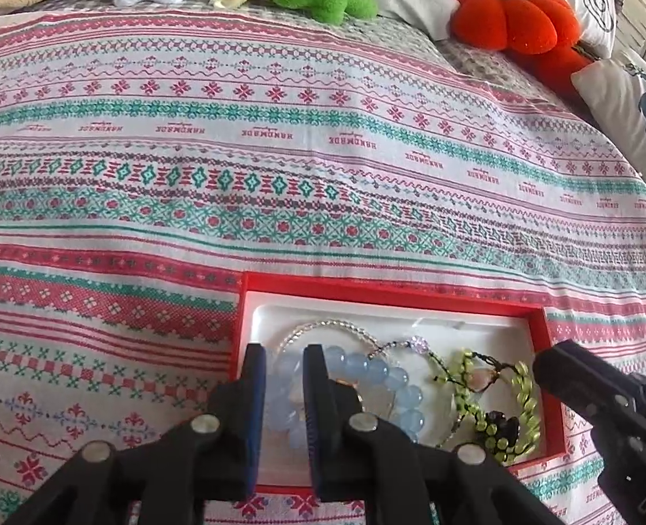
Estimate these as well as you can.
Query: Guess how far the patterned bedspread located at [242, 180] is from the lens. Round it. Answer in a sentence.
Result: The distance from the camera to the patterned bedspread located at [242, 180] is 22 cm.
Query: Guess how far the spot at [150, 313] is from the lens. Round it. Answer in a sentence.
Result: The distance from the camera to the spot at [150, 313] is 18 cm.
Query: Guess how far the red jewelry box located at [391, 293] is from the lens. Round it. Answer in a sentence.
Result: The distance from the camera to the red jewelry box located at [391, 293] is 17 cm.
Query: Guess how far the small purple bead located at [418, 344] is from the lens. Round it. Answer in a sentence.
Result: The distance from the camera to the small purple bead located at [418, 344] is 18 cm.
